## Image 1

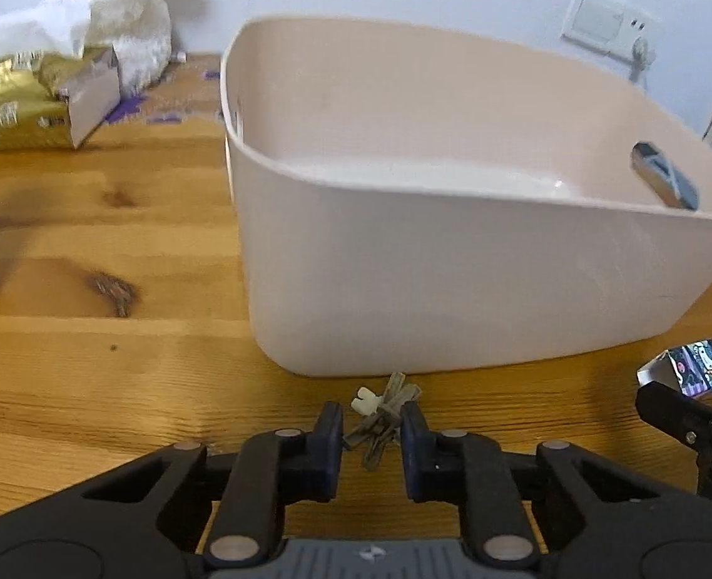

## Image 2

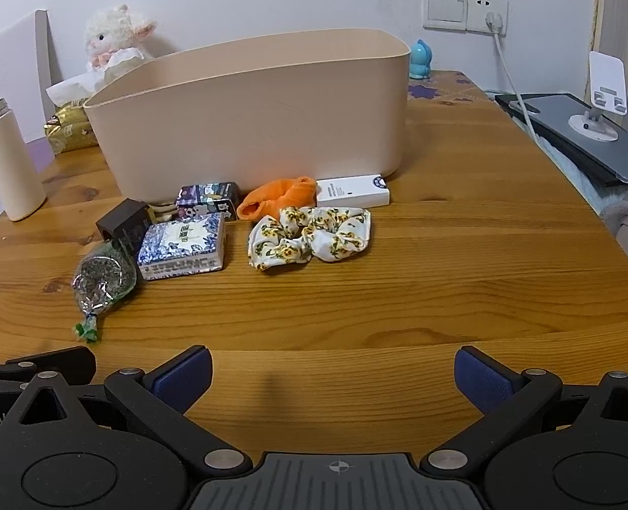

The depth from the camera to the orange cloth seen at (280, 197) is 29.5 cm.
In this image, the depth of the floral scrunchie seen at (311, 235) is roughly 25.4 cm.
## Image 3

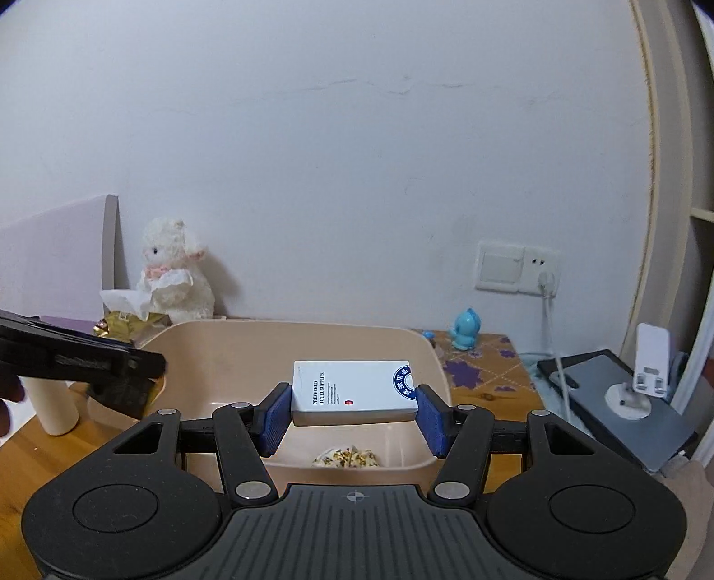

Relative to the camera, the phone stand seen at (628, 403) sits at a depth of 40.8 cm.
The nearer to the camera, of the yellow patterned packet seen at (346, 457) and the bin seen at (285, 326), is the yellow patterned packet.
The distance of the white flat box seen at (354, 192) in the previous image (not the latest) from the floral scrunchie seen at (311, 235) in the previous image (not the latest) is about 6.8 cm.
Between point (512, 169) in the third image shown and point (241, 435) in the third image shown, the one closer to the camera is point (241, 435) in the third image shown.
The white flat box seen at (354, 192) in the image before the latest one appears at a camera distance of 30.0 cm.
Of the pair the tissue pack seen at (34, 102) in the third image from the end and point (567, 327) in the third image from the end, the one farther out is the tissue pack seen at (34, 102) in the third image from the end.
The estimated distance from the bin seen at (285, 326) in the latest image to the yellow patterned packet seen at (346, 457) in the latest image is 15.6 cm.
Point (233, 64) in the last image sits 51.1 cm from the camera.
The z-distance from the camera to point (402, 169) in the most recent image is 55.0 cm.
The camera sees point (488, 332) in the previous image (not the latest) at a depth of 20.3 cm.
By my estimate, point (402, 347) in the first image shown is 19.1 cm from the camera.
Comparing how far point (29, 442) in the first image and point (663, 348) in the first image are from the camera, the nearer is point (29, 442) in the first image.
